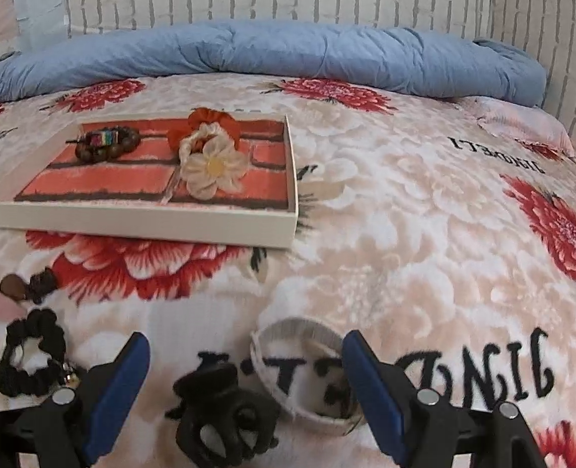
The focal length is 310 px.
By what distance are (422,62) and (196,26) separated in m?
0.637

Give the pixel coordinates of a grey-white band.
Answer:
(305,367)

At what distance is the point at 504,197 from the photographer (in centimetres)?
37.0

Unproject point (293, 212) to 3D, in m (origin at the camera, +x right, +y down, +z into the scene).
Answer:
(0.004, -0.018, 0.252)

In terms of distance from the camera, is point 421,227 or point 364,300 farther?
point 421,227

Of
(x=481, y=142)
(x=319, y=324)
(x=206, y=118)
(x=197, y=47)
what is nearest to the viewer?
(x=319, y=324)

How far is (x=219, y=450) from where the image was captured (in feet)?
0.380

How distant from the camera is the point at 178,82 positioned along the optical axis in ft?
2.149

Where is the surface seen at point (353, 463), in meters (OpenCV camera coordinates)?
(0.038, 0.115, 0.125)

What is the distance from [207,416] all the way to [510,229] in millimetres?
370

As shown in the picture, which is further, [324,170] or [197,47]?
[197,47]

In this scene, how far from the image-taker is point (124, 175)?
1.018ft

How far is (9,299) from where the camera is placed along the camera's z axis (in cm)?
16.3

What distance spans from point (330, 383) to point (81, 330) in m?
0.165

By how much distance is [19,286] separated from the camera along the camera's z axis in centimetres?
17.7

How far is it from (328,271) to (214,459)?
0.526ft

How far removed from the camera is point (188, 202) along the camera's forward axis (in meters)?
0.282

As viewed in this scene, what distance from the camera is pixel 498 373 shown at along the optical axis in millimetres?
166
